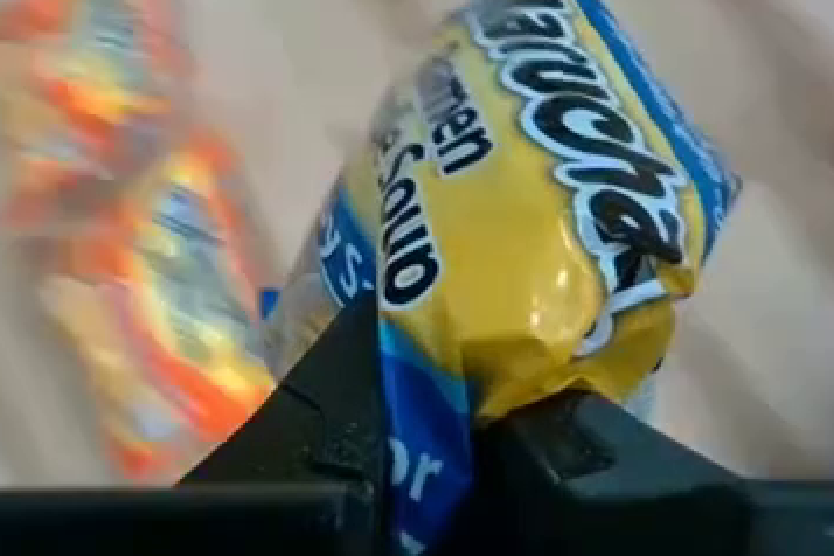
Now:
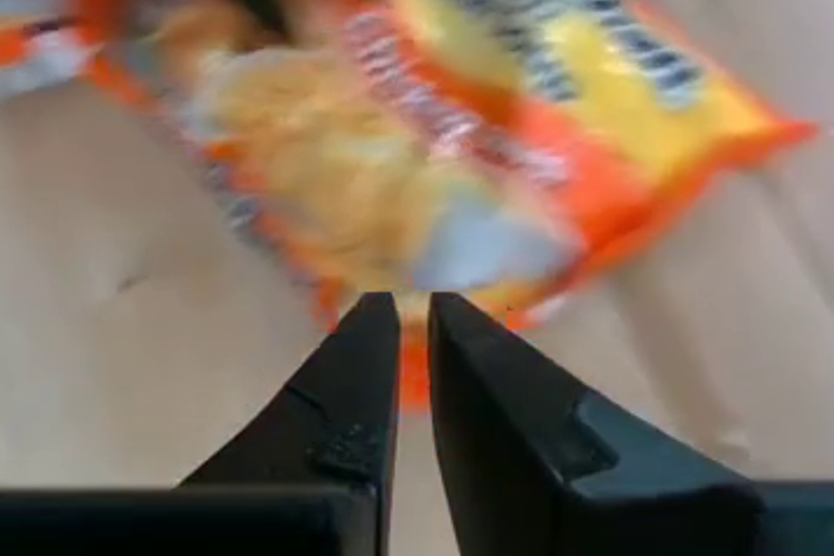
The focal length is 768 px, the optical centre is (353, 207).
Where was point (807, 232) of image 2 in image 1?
hidden
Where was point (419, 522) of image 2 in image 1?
hidden
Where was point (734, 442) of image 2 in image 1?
hidden
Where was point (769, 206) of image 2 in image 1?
hidden
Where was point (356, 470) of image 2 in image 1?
on the gripper
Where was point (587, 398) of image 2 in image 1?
on the gripper
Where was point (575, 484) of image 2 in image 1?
on the gripper
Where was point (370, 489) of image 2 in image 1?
on the gripper
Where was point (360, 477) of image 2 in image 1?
on the gripper
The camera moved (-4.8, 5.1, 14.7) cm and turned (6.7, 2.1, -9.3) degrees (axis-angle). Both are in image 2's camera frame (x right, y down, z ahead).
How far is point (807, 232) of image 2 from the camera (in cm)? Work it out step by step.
Match in image 1: hidden, so can't triangulate
Depth by eye ≈ 17.3 cm
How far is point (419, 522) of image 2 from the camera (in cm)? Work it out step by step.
Match in image 1: hidden, so can't triangulate
Depth by eye ≈ 18.1 cm
